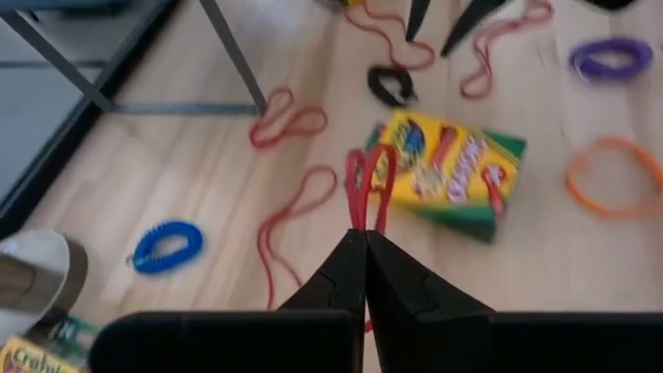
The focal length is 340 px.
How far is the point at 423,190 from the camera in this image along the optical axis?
0.738 ft

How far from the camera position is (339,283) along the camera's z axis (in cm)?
7.0

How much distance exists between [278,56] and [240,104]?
77mm

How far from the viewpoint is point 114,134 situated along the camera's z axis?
371 mm

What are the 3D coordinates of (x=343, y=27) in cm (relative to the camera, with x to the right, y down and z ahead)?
(1.1, -18.5, 38.1)

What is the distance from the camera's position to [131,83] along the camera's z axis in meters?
0.415

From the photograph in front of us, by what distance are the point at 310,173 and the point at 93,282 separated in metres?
0.202

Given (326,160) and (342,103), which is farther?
(342,103)

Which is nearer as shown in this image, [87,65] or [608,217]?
[608,217]

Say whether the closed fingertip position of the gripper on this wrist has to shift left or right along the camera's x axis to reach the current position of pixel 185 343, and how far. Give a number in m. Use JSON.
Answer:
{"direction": "left", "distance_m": 0.026}

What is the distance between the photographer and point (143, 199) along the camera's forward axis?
0.312 metres

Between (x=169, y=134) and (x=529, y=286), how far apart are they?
34.9 cm

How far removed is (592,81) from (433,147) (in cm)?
15.6

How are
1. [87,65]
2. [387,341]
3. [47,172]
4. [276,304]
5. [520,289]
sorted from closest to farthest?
[387,341] → [520,289] → [276,304] → [47,172] → [87,65]

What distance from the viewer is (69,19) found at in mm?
2475

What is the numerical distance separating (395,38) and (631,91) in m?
0.208

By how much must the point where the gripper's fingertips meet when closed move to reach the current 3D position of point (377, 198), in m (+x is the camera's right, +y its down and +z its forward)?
(0.022, -0.013, 0.142)

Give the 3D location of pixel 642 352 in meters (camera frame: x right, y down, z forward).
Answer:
(0.033, 0.018, 0.036)

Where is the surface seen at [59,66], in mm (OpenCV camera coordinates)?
(-284, -127, 343)

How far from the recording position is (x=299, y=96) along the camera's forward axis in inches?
13.28

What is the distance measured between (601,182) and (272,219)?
0.239 meters

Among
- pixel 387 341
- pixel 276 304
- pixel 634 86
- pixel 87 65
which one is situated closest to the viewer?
pixel 387 341

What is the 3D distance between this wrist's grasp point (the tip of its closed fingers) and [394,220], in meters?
0.142

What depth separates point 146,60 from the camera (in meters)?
0.435

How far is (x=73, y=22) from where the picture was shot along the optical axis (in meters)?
2.430

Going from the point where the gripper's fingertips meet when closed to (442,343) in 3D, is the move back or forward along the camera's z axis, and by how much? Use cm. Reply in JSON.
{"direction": "back", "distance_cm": 6.3}

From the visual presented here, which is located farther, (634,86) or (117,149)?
(117,149)
